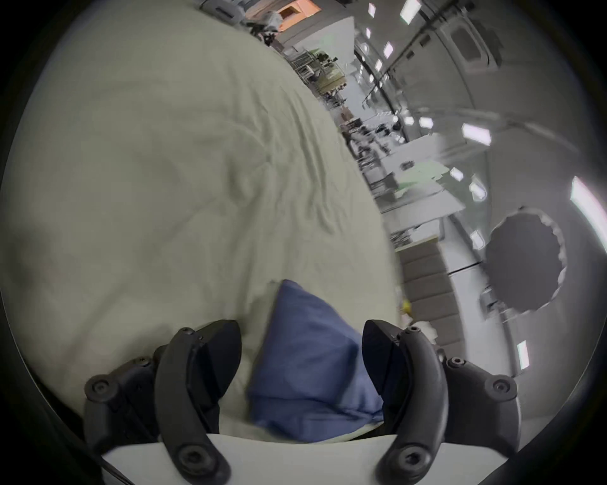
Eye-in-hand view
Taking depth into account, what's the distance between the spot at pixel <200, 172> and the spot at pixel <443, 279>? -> 1.285 m
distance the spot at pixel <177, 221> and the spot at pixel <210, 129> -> 0.085 m
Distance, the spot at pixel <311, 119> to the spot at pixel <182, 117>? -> 0.403 m
